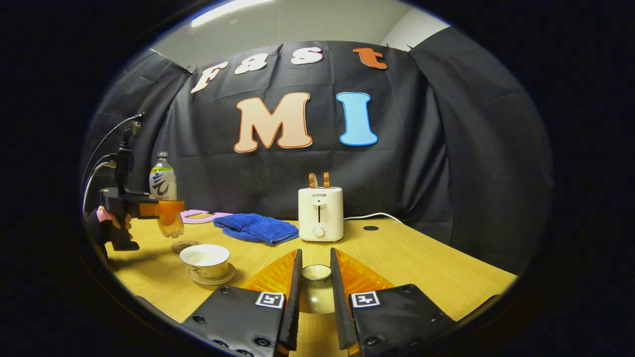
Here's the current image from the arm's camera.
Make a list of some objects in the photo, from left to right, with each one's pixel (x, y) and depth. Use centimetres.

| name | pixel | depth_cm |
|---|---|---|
| white bowl | [208, 261] | 19.3 |
| white saucer | [228, 275] | 19.6 |
| blue towel | [253, 227] | 46.4 |
| orange letter | [289, 113] | 67.5 |
| white toaster | [320, 209] | 42.5 |
| blue letter | [358, 132] | 65.9 |
| black curtain | [404, 175] | 64.1 |

